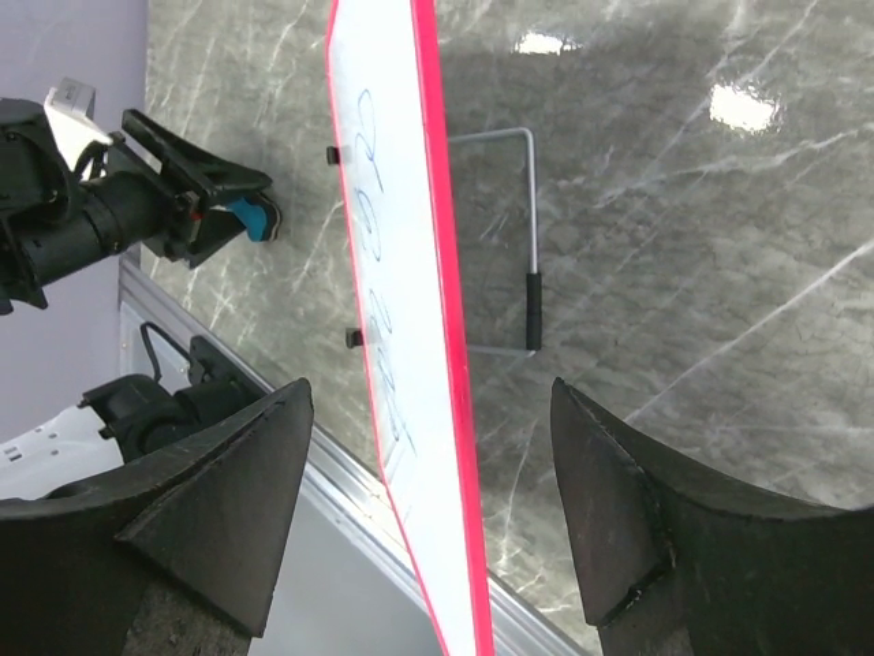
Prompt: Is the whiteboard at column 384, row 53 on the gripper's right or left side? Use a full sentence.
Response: Relative to the end effector, the whiteboard falls on the left.

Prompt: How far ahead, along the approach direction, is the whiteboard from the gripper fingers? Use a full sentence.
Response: The forward distance from the fingertips along the gripper's pointing direction to the whiteboard is 11.9 centimetres.

